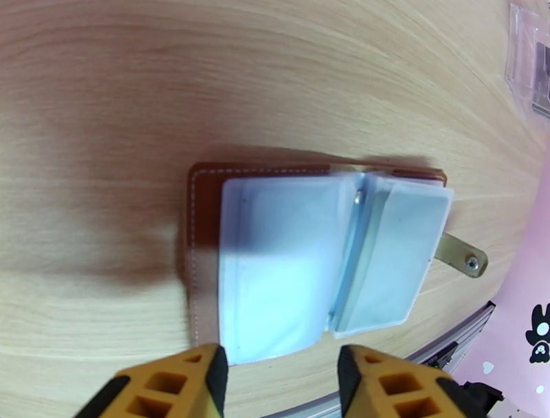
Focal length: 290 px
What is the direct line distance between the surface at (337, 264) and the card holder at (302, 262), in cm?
2.0 centimeters
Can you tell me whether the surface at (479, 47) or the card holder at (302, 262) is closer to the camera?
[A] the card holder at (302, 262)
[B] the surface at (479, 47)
[A]
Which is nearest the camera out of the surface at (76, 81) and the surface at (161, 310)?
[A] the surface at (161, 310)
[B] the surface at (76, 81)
[B]
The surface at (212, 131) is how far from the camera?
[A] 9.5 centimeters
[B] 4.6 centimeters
[A]
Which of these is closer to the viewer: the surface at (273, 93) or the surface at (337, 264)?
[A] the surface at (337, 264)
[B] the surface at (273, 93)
[B]
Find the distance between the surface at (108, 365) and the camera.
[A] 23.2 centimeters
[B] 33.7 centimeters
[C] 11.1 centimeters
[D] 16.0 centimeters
[C]
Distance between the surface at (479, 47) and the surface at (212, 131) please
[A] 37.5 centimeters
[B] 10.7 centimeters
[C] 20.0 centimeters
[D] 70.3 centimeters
[C]
